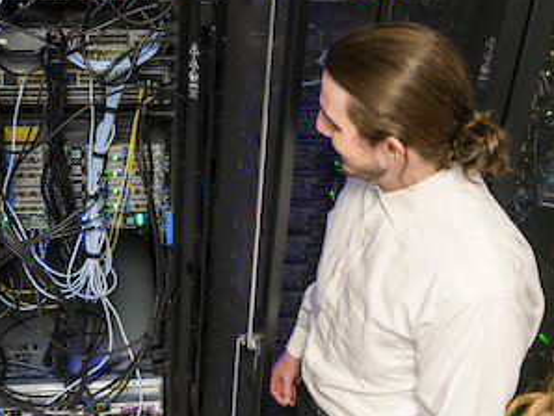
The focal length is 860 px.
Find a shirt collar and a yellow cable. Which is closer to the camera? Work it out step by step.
Shirt collar: at (422, 195), depth ≈ 124.4 cm
Yellow cable: at (125, 177), depth ≈ 179.3 cm
Depths: 124.4 < 179.3
Answer: shirt collar
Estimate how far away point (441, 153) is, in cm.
122.1
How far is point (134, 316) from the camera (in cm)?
197.0
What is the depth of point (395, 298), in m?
1.238
